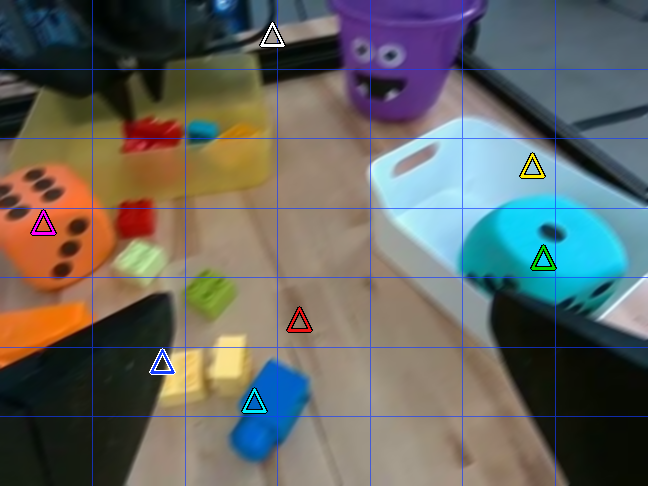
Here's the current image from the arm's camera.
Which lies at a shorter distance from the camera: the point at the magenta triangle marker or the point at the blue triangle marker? The point at the blue triangle marker.
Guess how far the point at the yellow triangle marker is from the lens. 40.1 cm.
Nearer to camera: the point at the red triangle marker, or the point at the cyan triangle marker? The point at the cyan triangle marker.
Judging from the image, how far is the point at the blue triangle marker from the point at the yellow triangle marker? 38.9 cm.
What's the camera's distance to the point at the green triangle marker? 29.0 cm.
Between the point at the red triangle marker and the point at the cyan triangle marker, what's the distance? 9.0 cm.
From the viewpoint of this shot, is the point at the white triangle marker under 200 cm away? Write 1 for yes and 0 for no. 1
